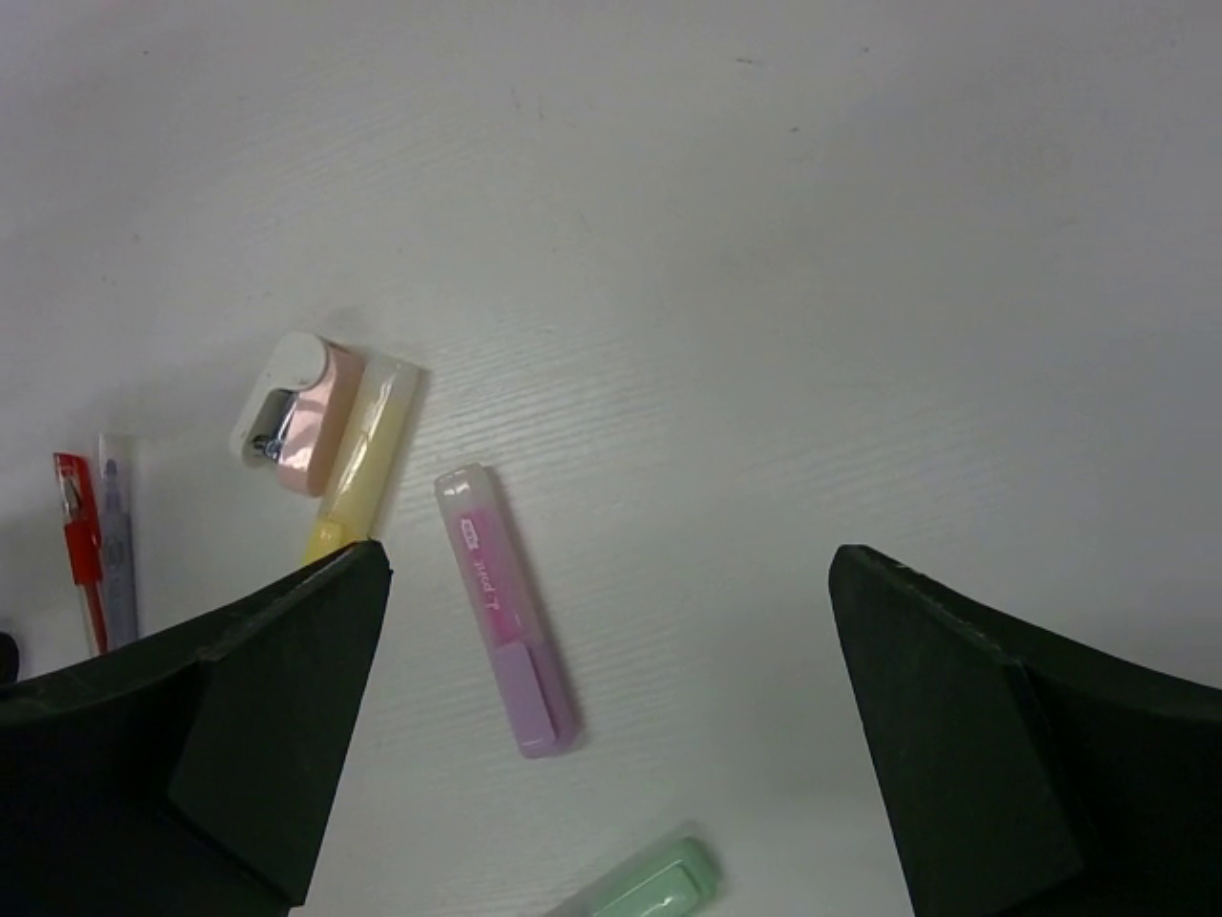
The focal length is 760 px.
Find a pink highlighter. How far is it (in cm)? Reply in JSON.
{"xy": [524, 658], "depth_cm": 28.6}
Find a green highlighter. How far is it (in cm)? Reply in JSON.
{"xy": [669, 879], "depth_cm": 26.8}
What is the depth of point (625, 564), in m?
0.295
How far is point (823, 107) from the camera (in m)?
0.295
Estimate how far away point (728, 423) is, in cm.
29.1
